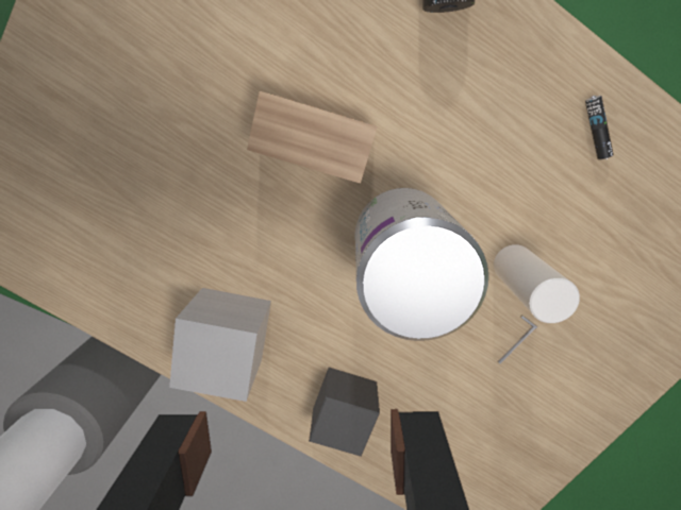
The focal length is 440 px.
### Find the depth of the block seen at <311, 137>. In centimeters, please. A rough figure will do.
Around 28 cm.

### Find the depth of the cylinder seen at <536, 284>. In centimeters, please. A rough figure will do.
Around 28 cm.

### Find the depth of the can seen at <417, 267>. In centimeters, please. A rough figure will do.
Around 24 cm.

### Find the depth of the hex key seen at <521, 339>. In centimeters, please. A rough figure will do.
Around 37 cm.

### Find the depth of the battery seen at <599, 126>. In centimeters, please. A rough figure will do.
Around 31 cm.

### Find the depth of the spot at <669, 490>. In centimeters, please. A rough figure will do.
Around 42 cm.

